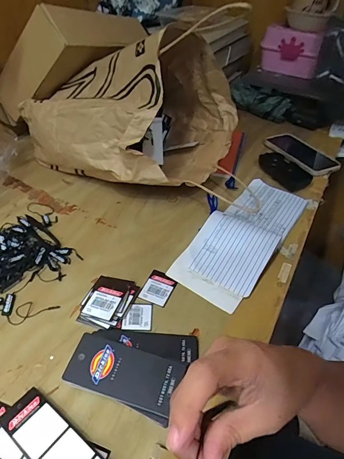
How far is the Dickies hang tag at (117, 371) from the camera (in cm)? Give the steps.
Edges: (72, 356), (172, 394)
Real span ~ 10.3 cm
Apparent span = sqrt((172 - 72)**2 + (394 - 356)**2) = 107 px
Focal length ~ 330 px
Distance from the camera = focal length * real span / apparent span = 330 * 10.3 / 107 = 31.8 cm
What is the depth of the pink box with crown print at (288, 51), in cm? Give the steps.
Edges: (260, 44), (318, 56)
Real span ~ 15.6 cm
Apparent span = sqrt((318 - 260)**2 + (56 - 44)**2) = 59 px
Distance from the camera = focal length * real span / apparent span = 330 * 15.6 / 59 = 87.3 cm
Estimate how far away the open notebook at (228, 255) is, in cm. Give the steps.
Edges: (271, 186), (200, 296)
Real span ~ 19.4 cm
Apparent span = sqrt((271 - 200)**2 + (296 - 186)**2) = 131 px
Distance from the camera = focal length * real span / apparent span = 330 * 19.4 / 131 = 48.9 cm
